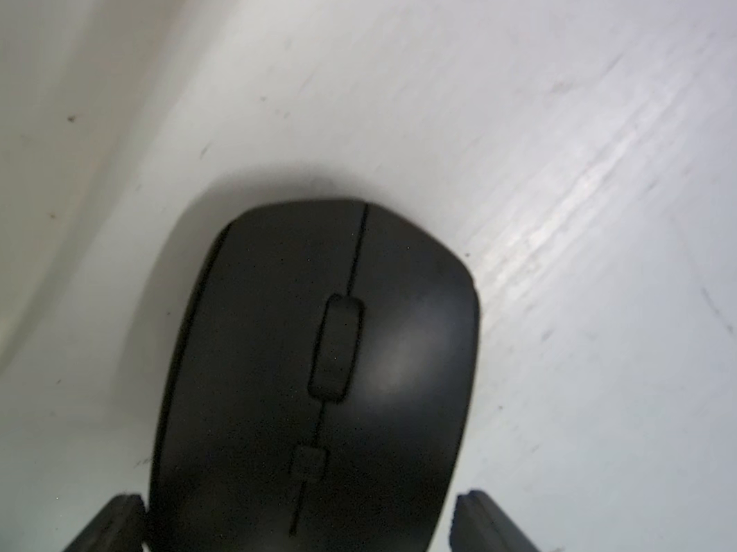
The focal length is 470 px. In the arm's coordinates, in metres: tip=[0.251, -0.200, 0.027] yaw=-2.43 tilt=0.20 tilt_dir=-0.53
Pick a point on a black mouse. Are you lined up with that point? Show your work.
Black mouse: at (317, 396)
Spot straight below the gripper: (305, 513)
Offset right in the image ≈ 0.002 m
Offset up in the image ≈ 0.027 m
Image right, in the arm's axes = (cos(yaw), sin(yaw)) = (cos(-2.43), sin(-2.43)) = (-0.757, -0.653)
Image up, in the arm's axes = (-sin(yaw), cos(yaw)) = (0.653, -0.757)
Move = offset right × image right + offset up × image up = 0.002 × (-0.757, -0.653) + 0.027 × (0.653, -0.757) = (0.016, -0.022) m
New position = tip + move = (0.251, -0.200) + (0.016, -0.022) = (0.267, -0.222) m
Distance to move = √(0.016² + (-0.022)²) = 0.027 m
Lined up (within 0.02 m)? 0.027 ≥ 0.02, so no
